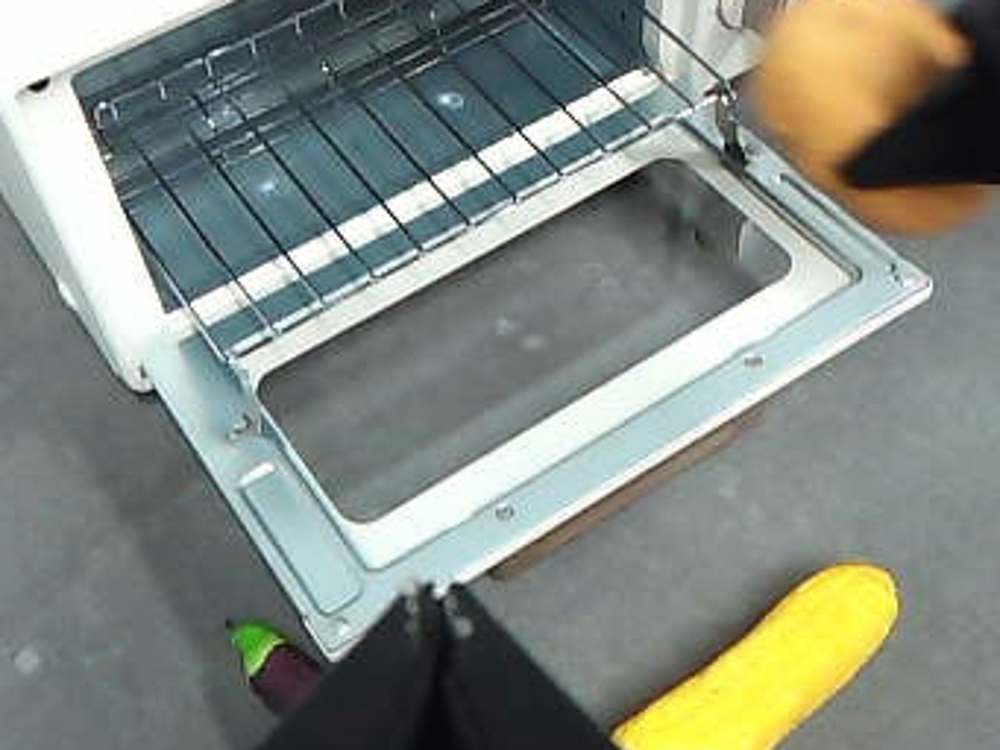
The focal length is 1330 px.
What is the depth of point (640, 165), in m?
0.605
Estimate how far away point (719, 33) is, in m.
0.617
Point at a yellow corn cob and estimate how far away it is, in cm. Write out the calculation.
Location: (711, 730)
Edge pixels: (740, 642), (801, 720)
Apparent size = sqrt((801 - 740)^2 + (720 - 642)^2) = 99 px
Real size: about 3.3 cm
Depth = focal length * real size / apparent size = 1330 * 3.3 / 99 = 44.3 cm
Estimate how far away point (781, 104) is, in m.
0.432
